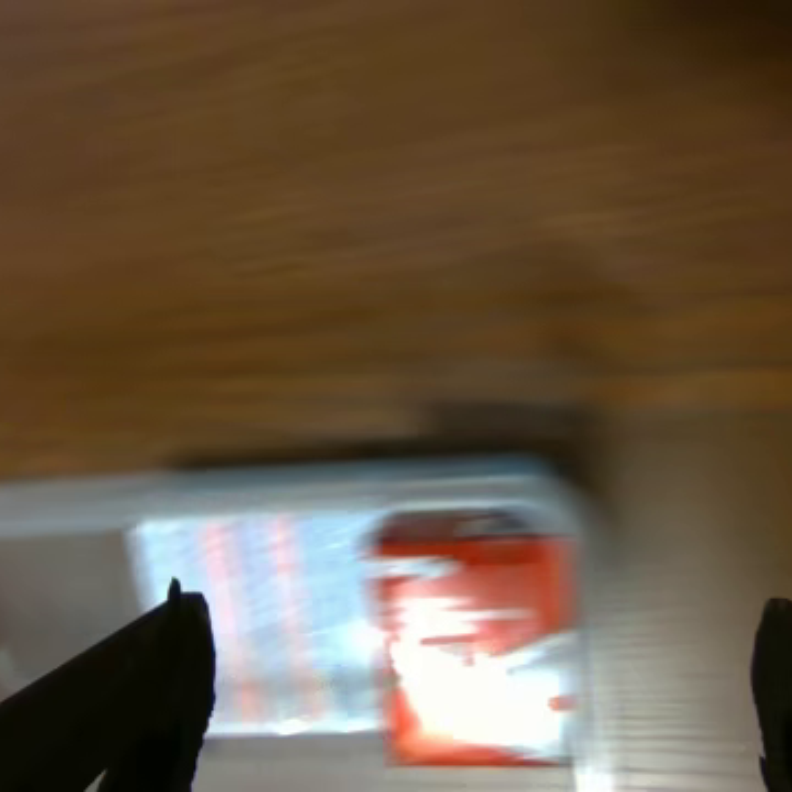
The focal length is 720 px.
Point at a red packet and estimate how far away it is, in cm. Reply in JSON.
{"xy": [476, 590], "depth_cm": 24.2}
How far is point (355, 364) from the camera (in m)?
0.306
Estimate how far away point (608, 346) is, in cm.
28.8
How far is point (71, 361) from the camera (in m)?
0.326
